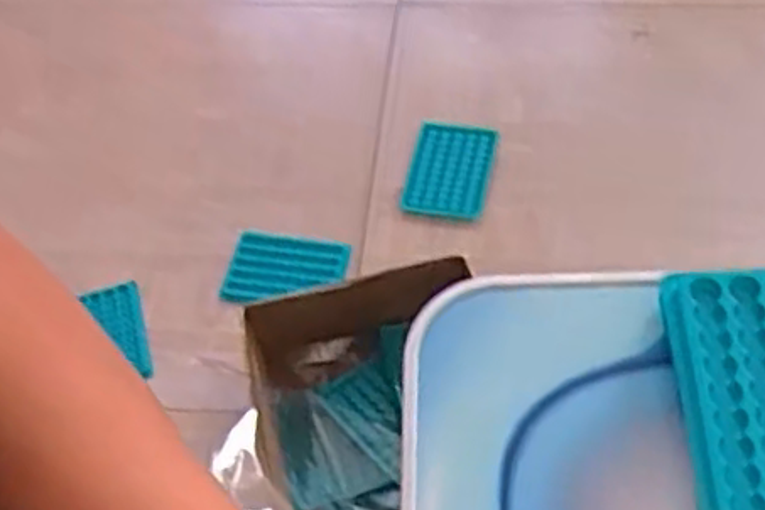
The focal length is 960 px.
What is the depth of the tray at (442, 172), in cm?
111.9
